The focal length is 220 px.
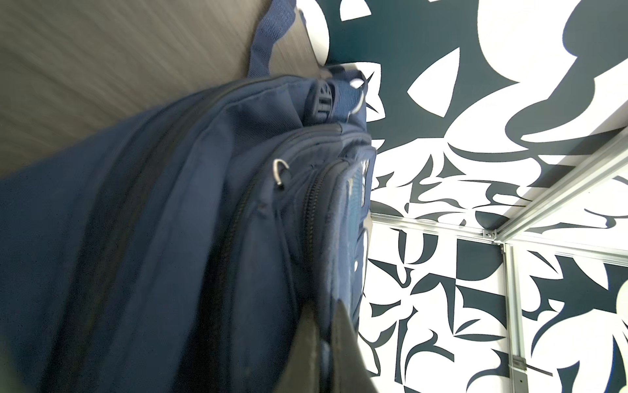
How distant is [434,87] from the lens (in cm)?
33.5

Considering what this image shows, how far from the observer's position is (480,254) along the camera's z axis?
75.3 cm

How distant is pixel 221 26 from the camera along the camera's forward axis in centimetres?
14.5

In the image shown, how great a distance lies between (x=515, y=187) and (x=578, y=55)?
32.6cm

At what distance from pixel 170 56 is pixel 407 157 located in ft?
1.58

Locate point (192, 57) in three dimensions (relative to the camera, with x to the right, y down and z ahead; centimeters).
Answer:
(-7.6, -7.1, 12.8)

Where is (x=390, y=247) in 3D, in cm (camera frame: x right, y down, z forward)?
(26.5, 21.2, 85.0)

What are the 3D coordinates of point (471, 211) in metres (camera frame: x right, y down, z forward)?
(0.458, 0.066, 0.674)

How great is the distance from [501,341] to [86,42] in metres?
0.97

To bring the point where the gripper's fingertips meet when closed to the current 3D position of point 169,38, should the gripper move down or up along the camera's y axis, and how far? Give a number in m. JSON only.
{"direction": "up", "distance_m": 0.125}

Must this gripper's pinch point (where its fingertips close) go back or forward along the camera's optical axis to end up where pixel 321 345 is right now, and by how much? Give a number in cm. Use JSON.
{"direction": "back", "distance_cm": 2.4}

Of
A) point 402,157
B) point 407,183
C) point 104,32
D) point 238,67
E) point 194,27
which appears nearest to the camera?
point 104,32

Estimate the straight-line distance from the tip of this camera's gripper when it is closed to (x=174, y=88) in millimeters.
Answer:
132

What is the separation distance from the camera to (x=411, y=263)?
0.81 m

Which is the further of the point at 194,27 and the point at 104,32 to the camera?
the point at 194,27

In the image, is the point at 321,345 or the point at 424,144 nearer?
the point at 321,345

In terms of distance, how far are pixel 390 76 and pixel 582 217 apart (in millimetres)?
617

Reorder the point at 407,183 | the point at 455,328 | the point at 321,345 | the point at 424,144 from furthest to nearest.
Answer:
the point at 455,328 → the point at 407,183 → the point at 424,144 → the point at 321,345

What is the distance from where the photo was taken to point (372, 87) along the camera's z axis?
36.0 centimetres

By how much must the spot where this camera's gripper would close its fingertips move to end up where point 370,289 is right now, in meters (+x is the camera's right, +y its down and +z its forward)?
(0.182, 0.297, 0.719)

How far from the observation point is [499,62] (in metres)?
0.28

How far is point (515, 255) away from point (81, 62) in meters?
0.98

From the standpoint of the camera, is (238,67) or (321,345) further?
(238,67)

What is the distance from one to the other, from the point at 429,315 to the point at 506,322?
0.693ft

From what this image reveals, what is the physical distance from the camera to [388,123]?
0.42 meters

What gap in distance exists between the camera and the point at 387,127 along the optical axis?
0.43m

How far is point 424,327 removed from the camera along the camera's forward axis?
2.364ft
